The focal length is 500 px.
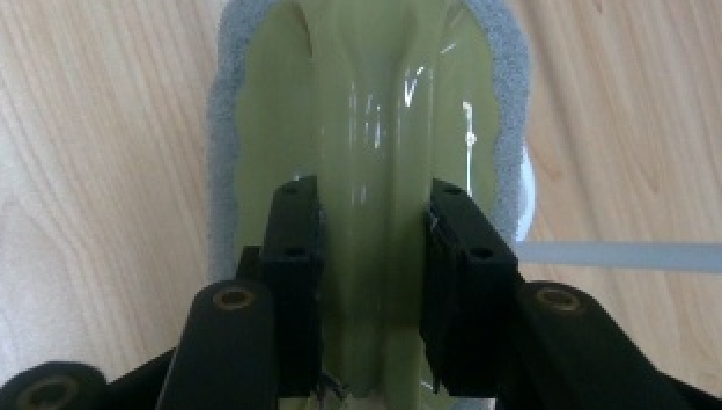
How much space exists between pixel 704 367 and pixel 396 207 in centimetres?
27.7

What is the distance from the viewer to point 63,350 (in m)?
0.16

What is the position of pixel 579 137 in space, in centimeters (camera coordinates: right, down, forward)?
(10.8, -3.4, 25.9)

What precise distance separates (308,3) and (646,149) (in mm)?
245

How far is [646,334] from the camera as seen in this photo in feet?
0.89

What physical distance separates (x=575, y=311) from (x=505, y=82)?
65mm

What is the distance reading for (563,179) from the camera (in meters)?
0.25

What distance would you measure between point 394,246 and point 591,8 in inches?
9.25

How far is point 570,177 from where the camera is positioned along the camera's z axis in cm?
25.5

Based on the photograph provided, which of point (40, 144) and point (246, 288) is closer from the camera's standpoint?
point (246, 288)

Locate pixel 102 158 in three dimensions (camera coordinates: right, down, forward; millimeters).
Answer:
(-89, -16, 166)

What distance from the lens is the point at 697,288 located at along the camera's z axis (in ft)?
0.95

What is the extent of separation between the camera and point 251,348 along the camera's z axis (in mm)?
62

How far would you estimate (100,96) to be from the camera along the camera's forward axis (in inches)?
6.59

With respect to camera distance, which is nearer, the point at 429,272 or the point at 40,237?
the point at 429,272

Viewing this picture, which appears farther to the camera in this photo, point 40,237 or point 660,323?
point 660,323

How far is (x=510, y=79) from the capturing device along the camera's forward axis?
12.2cm

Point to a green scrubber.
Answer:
[371,167]
